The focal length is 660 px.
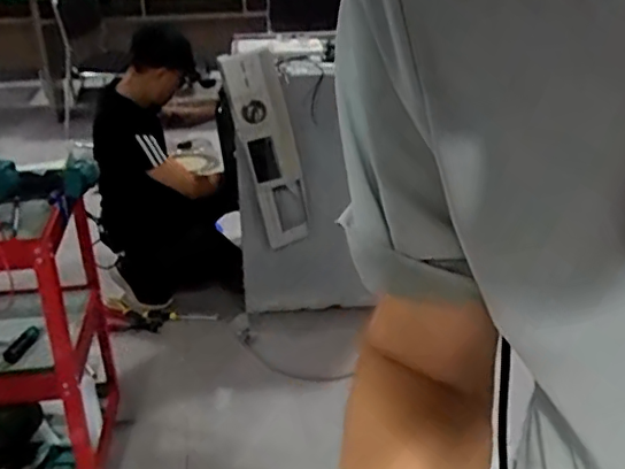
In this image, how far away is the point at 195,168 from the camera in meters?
2.822

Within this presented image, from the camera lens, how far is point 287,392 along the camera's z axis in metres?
1.810

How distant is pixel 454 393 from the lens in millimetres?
374

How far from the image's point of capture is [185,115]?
222.7 centimetres

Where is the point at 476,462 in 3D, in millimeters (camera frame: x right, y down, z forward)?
(87, 122, 355)

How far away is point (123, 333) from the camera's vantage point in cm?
192.5

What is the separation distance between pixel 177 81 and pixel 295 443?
1.046 metres

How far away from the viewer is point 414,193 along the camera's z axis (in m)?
0.279

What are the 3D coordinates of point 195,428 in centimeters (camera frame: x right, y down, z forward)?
(-29.4, 48.7, 167.4)

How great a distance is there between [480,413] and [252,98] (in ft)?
4.549

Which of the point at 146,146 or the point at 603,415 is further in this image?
the point at 146,146

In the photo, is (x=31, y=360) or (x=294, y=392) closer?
(x=31, y=360)

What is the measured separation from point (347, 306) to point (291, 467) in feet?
2.077

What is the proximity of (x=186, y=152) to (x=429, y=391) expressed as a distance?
8.162 feet

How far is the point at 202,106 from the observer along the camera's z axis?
95.72 inches

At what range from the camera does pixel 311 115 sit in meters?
1.761

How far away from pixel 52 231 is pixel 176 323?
954 mm

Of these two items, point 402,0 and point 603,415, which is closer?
point 402,0

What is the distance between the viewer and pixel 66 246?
1.368 metres

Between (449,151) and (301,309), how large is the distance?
188.0cm

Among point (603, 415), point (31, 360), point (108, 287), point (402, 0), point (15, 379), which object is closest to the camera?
point (402, 0)

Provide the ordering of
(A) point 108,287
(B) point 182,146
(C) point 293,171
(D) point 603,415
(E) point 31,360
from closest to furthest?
(D) point 603,415 < (E) point 31,360 < (C) point 293,171 < (A) point 108,287 < (B) point 182,146

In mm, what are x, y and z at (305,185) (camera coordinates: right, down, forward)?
(-21, -136, 1852)
